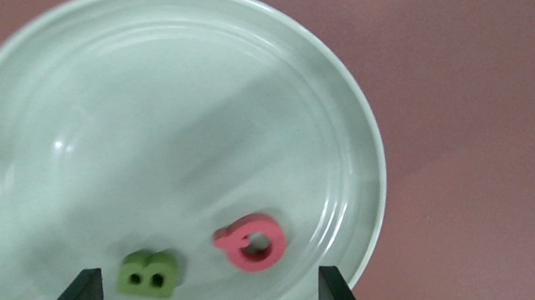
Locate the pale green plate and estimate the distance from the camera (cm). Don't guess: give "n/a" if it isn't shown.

(165, 102), 17.6 cm

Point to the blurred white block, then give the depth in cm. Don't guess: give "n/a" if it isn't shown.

n/a

